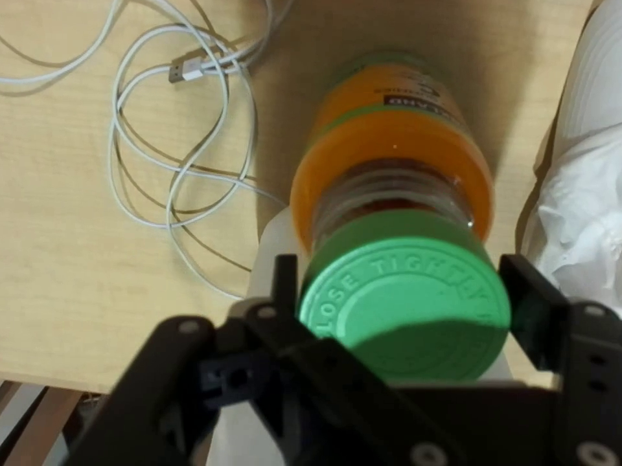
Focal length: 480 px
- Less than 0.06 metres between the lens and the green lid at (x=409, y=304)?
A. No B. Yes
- A.
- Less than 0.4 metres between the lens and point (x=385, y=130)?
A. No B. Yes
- B.
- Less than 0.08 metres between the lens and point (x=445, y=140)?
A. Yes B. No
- B.
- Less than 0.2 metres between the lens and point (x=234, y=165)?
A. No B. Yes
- A.
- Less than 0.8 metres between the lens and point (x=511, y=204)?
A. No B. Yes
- B.
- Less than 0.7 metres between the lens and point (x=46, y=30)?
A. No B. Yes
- B.
